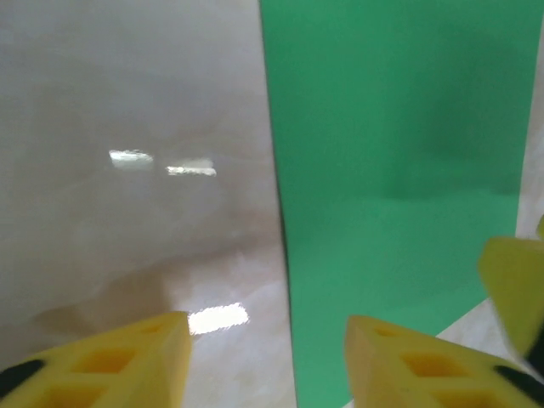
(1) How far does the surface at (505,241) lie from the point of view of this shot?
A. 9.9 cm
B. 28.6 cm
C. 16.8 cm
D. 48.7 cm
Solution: A
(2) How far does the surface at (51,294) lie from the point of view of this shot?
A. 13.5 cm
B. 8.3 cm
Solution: B
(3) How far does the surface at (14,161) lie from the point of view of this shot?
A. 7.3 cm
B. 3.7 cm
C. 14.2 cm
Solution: A
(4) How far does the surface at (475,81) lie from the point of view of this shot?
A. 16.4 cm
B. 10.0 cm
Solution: A
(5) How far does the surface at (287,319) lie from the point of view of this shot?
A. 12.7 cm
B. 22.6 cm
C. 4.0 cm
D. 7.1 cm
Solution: A
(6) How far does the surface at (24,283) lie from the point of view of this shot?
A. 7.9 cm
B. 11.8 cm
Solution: A
